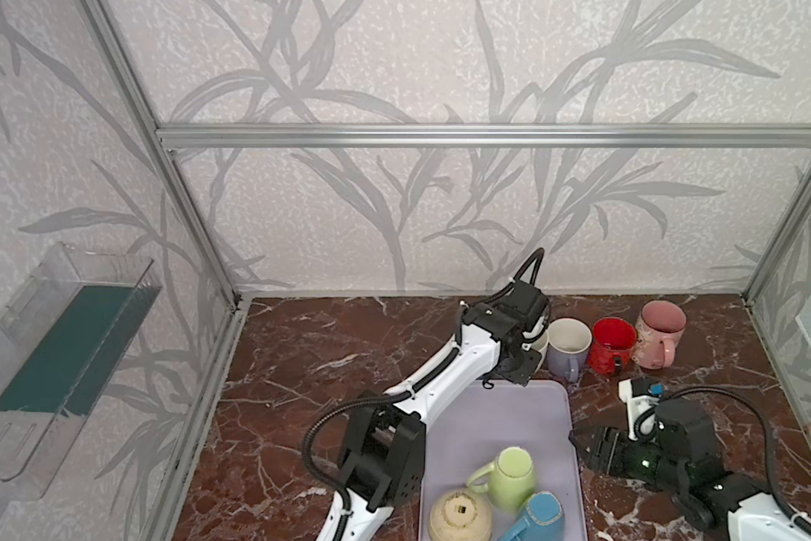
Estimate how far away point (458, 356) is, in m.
0.711
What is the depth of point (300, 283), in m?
1.264
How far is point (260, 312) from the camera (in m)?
1.217
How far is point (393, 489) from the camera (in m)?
0.643
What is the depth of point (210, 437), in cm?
101.5
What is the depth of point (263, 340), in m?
1.157
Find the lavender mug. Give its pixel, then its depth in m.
(567, 347), 1.103 m
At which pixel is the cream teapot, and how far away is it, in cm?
(460, 524), 81.2 cm
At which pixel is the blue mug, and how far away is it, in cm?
(541, 531), 80.2 cm
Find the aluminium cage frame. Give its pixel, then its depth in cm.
(173, 140), 96.1 cm
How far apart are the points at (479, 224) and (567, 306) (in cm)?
27.3
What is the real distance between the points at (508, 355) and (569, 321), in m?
0.315
